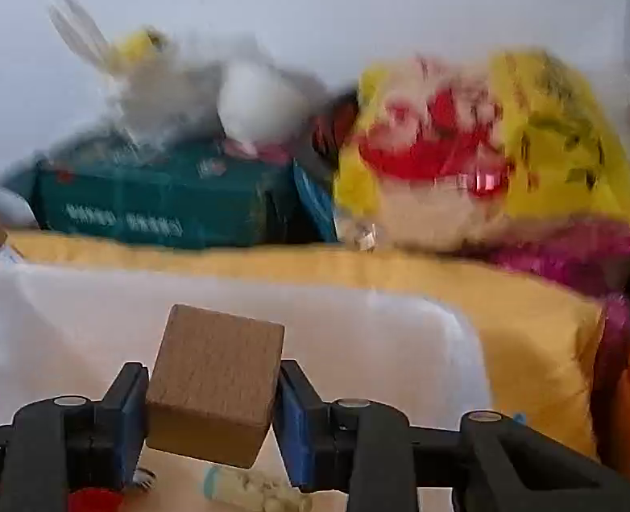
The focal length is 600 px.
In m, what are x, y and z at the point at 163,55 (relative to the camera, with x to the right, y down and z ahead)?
(-0.145, -0.198, 0.553)

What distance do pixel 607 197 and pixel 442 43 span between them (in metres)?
0.284

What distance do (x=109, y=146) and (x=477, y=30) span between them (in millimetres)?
413

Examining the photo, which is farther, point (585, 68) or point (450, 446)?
point (585, 68)

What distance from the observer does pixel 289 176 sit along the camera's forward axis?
0.568 metres

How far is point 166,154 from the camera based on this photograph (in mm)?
597

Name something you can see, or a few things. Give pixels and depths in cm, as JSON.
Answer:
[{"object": "yellow cloth", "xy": [499, 292], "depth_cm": 39.4}, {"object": "green box", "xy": [153, 200], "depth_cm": 55.8}, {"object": "white bin", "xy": [447, 332], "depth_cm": 26.9}, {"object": "white plush", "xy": [217, 83], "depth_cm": 59.3}]

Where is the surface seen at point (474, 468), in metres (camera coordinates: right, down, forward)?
(0.025, 0.032, 0.085)

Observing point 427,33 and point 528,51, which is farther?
point 427,33

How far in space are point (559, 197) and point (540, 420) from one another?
157 mm

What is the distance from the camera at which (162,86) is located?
0.575 metres

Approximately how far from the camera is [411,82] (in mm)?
481

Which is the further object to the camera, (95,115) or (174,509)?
(95,115)

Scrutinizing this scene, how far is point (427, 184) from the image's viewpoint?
1.405 feet

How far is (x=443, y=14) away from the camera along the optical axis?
1.931ft

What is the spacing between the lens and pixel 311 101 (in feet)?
1.992

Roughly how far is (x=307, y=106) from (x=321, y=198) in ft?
0.429

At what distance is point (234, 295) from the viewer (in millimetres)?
295
